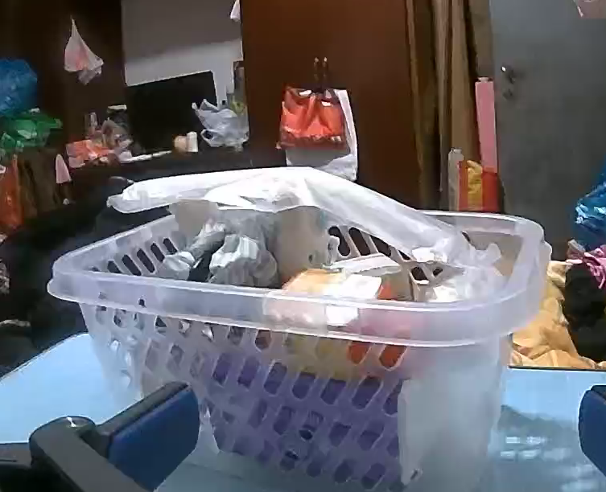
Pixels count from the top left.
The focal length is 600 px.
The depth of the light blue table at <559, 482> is 0.30 m.
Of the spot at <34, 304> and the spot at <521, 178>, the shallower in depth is the spot at <34, 304>.
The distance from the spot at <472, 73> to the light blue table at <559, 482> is 2.66 m.
